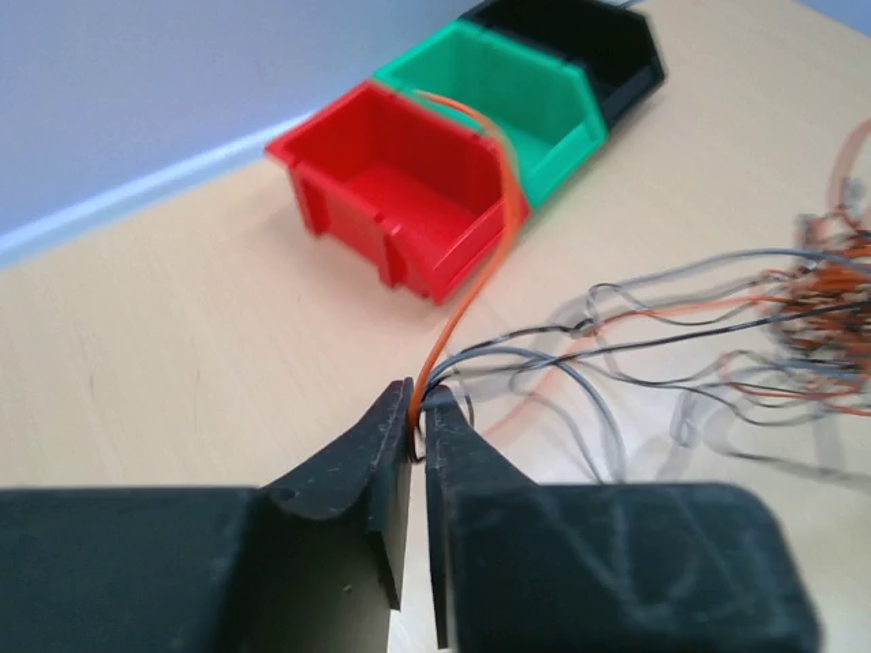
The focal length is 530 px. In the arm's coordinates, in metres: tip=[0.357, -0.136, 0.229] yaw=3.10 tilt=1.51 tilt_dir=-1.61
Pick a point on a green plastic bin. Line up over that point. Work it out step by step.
Green plastic bin: at (536, 95)
Spot straight below the gripper: (447, 563)
Error right in the image ~ 0.090 m
Error up in the image ~ 0.393 m
Image right, in the arm's axes = (cos(yaw), sin(yaw)) = (cos(3.10), sin(3.10)) = (-0.999, 0.042)
Image up, in the arm's axes = (-sin(yaw), cos(yaw)) = (-0.042, -0.999)
Move = error right * image right + error up * image up = 0.090 * (-0.999, 0.042) + 0.393 * (-0.042, -0.999) = (-0.106, -0.389) m
Target = tip + move = (0.357, -0.136) + (-0.106, -0.389) = (0.251, -0.525) m
Length of the move = sqrt((-0.106)**2 + (-0.389)**2) = 0.403 m
Lined up before the move (within 0.02 m)? 0.403 >= 0.02, so no
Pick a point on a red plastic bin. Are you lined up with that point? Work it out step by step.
Red plastic bin: at (391, 177)
Spot straight below the gripper: (447, 563)
Error right in the image ~ -0.048 m
Error up in the image ~ 0.335 m
Image right, in the arm's axes = (cos(yaw), sin(yaw)) = (cos(3.10), sin(3.10)) = (-0.999, 0.042)
Image up, in the arm's axes = (-sin(yaw), cos(yaw)) = (-0.042, -0.999)
Move = error right * image right + error up * image up = -0.048 * (-0.999, 0.042) + 0.335 * (-0.042, -0.999) = (0.034, -0.337) m
Target = tip + move = (0.357, -0.136) + (0.034, -0.337) = (0.391, -0.473) m
Length of the move = sqrt(0.034**2 + (-0.337)**2) = 0.339 m
Lined up (within 0.02 m)? 0.339 >= 0.02, so no
